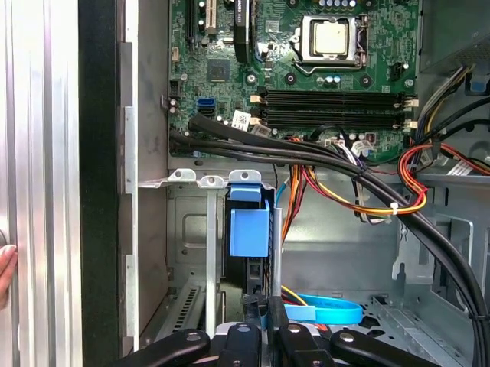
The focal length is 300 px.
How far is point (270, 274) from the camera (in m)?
0.18
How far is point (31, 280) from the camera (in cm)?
32.9
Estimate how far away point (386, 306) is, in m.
0.31
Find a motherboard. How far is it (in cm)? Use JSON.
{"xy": [278, 69], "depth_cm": 30.0}
